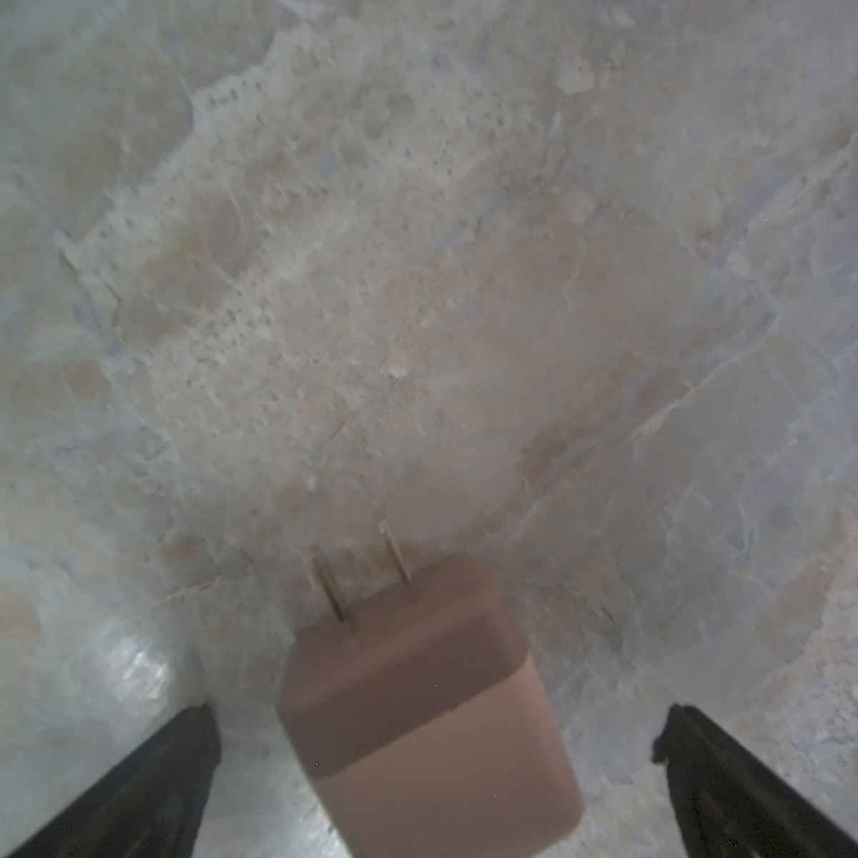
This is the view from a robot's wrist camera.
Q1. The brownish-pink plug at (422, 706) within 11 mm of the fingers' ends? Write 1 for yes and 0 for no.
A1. 0

